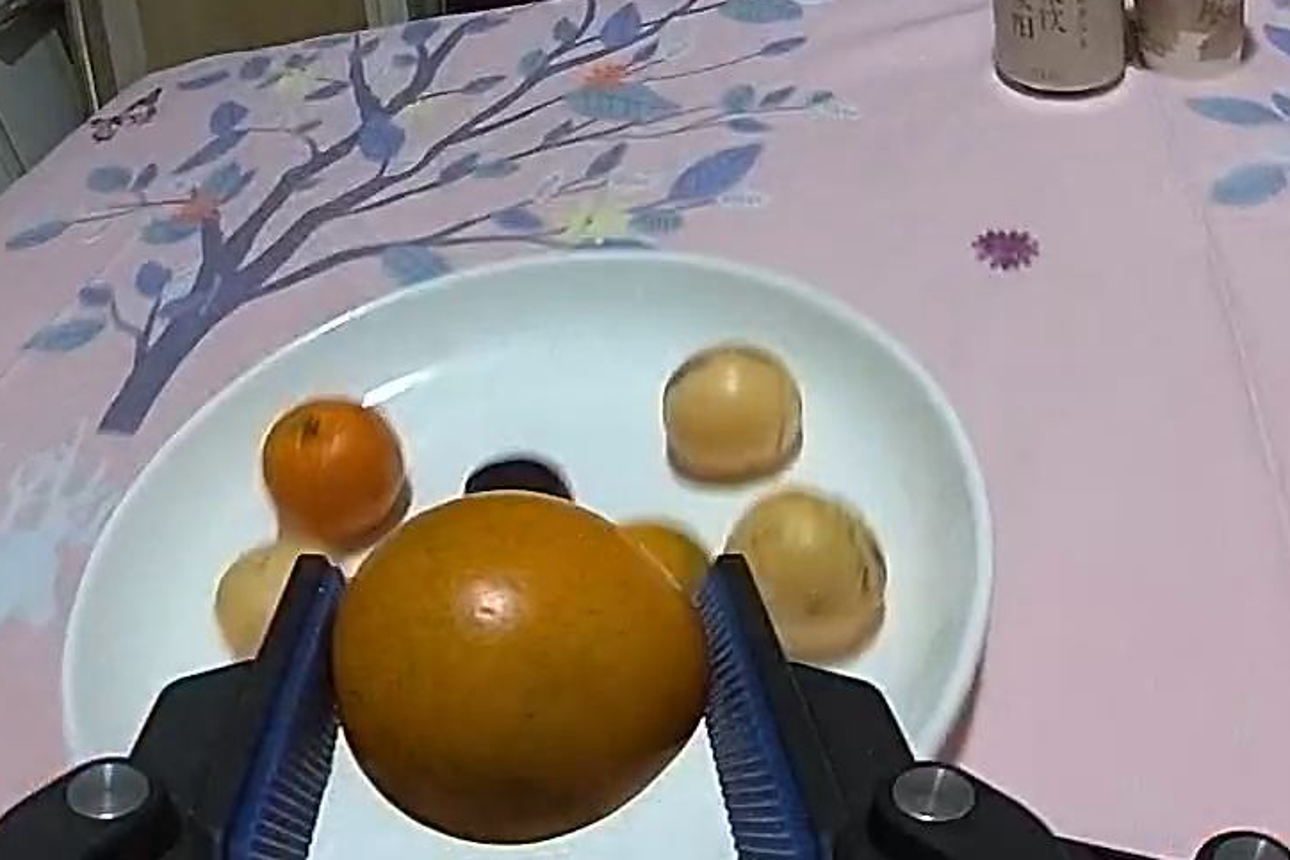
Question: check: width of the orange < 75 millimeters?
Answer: yes

